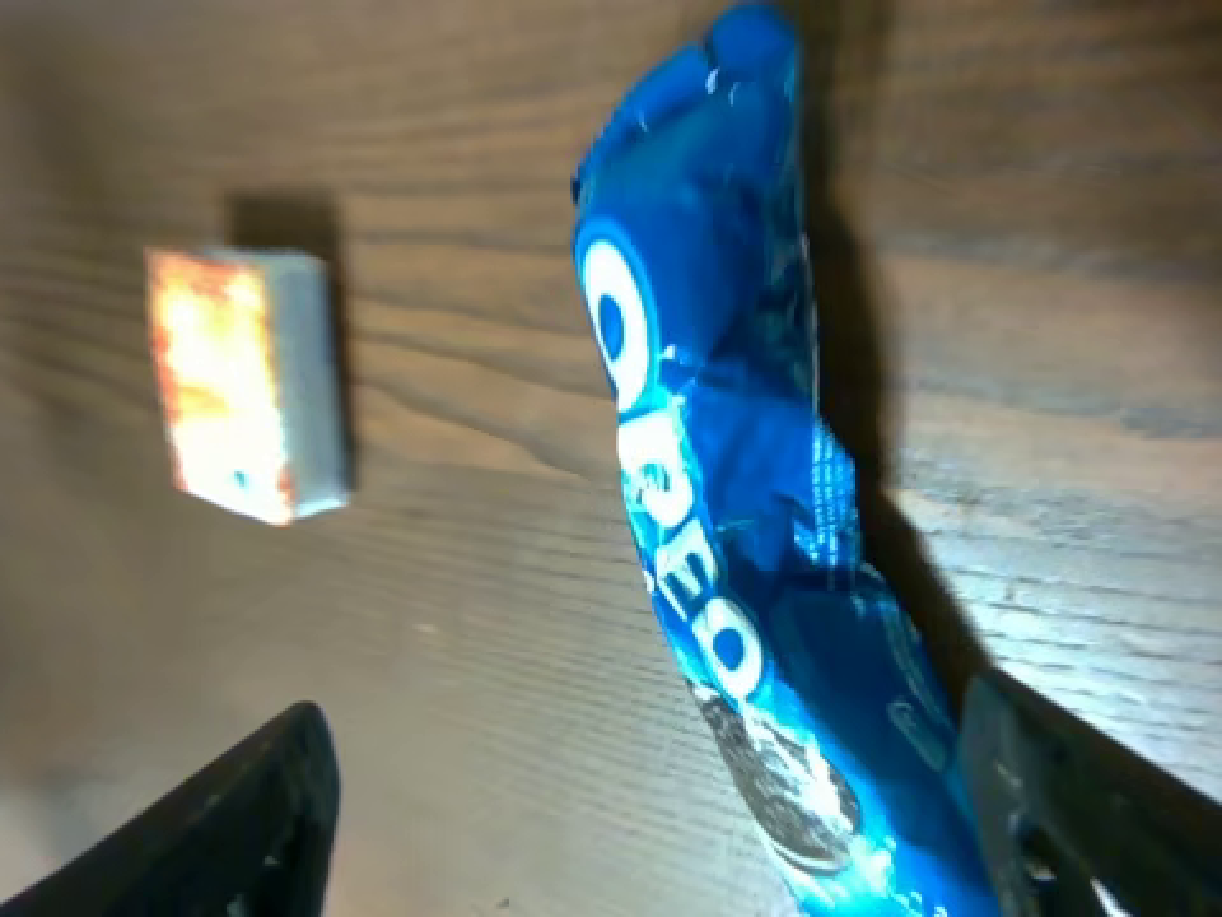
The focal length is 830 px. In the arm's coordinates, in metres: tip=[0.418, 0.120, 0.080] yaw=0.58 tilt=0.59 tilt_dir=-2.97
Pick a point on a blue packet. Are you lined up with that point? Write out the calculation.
Blue packet: pixel (793, 635)
Where the gripper would land: (818, 584)
Error right in the picture ≈ -0.001 m
Error up in the picture ≈ -0.007 m
Picture right, in the arm's axes = (cos(yaw), sin(yaw)) = (cos(0.58), sin(0.58)) = (0.836, 0.548)
Picture up, in the arm's axes = (-sin(yaw), cos(yaw)) = (-0.548, 0.836)
Move = error right × picture right + error up × picture up = -0.001 × (0.836, 0.548) + (-0.007) × (-0.548, 0.836) = (0.003, -0.006) m
Goal = tip + move = (0.418, 0.120) + (0.003, -0.006) = (0.421, 0.114) m
Length of the move = √(0.003² + (-0.006)²) = 0.007 m
Lined up (within 0.02 m)? 0.007 < 0.02, so yes
